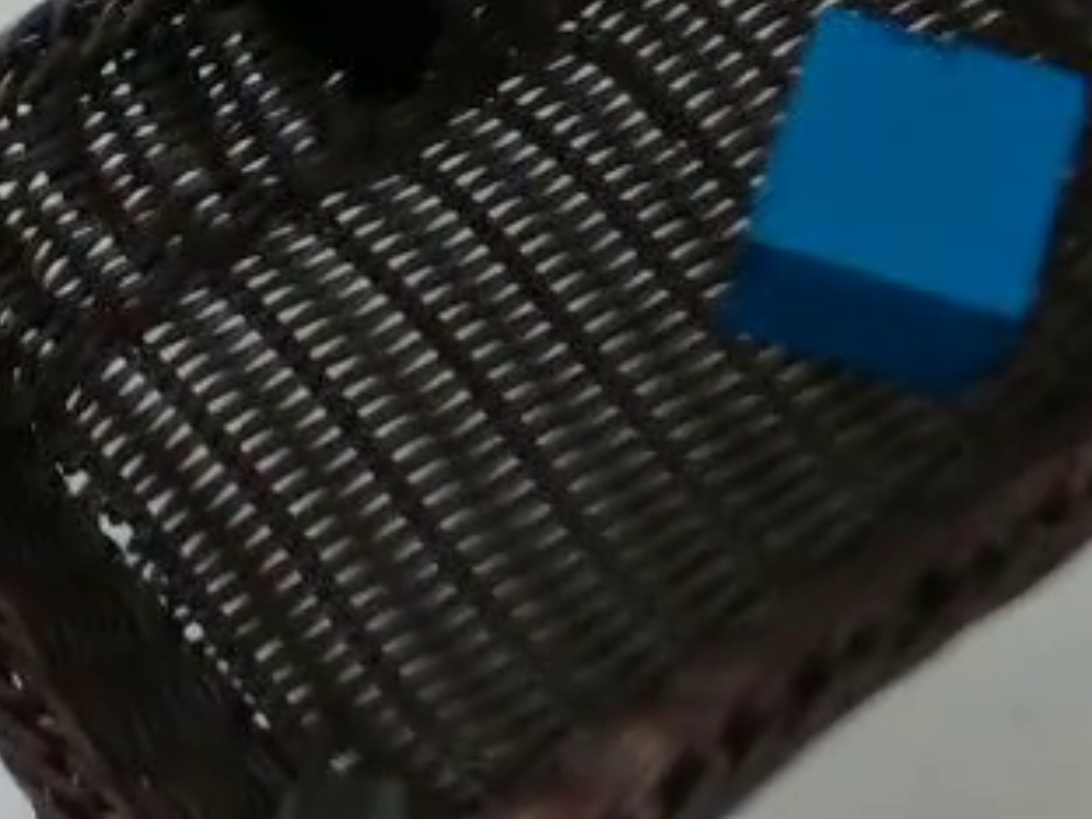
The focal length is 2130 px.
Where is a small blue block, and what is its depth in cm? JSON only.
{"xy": [922, 159], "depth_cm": 39.9}
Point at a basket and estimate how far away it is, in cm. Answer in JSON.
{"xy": [278, 425], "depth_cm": 50.6}
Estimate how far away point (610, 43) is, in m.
0.55
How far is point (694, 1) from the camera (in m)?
0.55
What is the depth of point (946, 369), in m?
0.42
